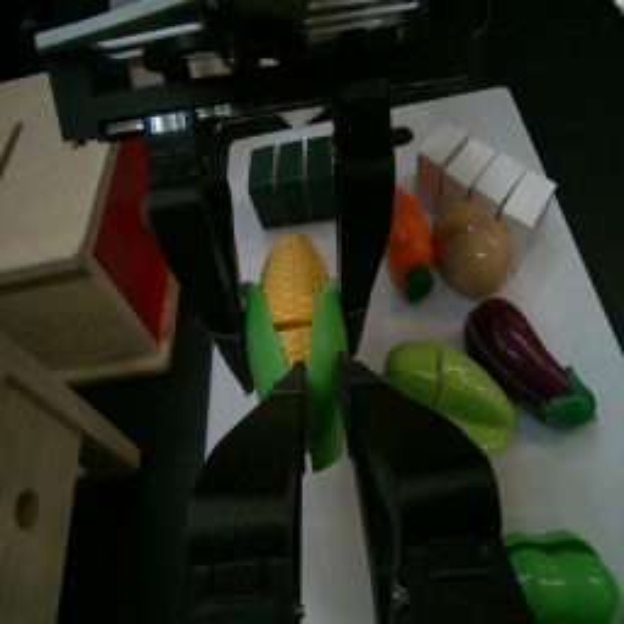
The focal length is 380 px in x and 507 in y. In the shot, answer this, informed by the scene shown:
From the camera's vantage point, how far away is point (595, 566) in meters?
0.17

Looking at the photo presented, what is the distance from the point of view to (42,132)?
0.819ft

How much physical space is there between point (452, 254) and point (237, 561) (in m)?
0.22

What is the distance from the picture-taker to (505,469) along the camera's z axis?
0.22 metres

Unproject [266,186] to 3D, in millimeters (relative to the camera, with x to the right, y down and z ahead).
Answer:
(-35, -74, 293)

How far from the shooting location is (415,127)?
348 mm

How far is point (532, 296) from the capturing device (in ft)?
0.85

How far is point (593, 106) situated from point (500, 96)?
74 millimetres

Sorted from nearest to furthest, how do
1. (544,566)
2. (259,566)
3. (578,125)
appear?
(259,566), (544,566), (578,125)

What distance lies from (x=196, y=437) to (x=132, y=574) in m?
0.07

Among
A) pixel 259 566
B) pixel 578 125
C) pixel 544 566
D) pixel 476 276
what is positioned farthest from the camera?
pixel 578 125

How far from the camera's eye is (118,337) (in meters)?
0.26

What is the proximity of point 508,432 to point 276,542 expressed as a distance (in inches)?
7.04

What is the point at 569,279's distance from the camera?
0.26 metres

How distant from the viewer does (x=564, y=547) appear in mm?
179

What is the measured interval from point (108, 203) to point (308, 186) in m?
0.14

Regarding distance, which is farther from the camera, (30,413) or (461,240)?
(461,240)

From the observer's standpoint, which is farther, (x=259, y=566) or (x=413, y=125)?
(x=413, y=125)

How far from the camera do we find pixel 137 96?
120 mm

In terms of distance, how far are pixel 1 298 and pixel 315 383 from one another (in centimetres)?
20.4

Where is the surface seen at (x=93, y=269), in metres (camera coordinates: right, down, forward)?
(-0.127, -0.020, 0.220)

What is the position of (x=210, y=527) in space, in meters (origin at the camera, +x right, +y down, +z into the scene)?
(-0.019, 0.029, 0.070)

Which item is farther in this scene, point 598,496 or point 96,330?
point 96,330
